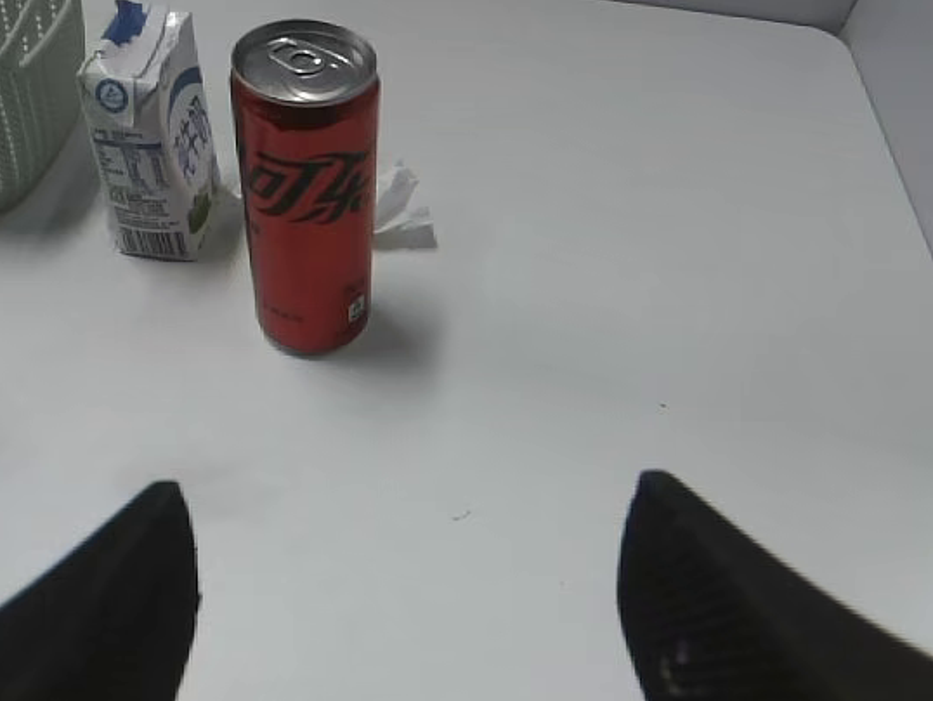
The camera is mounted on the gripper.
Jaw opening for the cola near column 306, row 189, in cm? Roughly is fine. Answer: 5
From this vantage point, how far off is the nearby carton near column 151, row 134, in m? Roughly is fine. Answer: 0.38
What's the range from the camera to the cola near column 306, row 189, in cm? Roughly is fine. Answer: 33
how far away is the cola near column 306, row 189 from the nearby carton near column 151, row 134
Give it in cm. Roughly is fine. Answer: 10
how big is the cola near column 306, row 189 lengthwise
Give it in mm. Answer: 150
